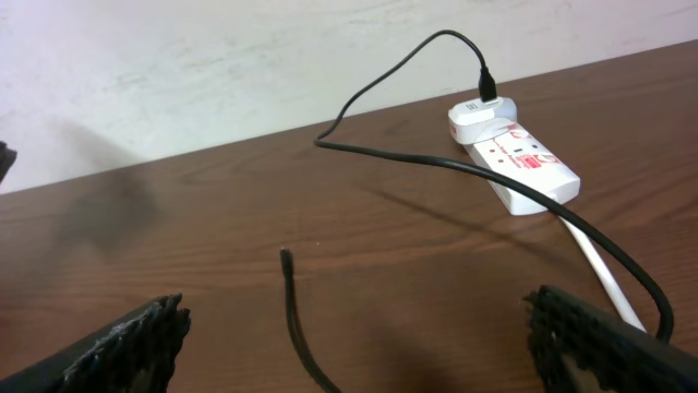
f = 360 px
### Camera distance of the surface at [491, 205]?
That's 13.4 in.

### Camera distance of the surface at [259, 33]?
That's 21.1 in.

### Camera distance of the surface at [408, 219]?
That's 13.9 in.

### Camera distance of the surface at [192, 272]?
That's 14.6 in.

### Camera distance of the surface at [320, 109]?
That's 23.8 in.

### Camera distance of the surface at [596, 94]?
That's 18.5 in.

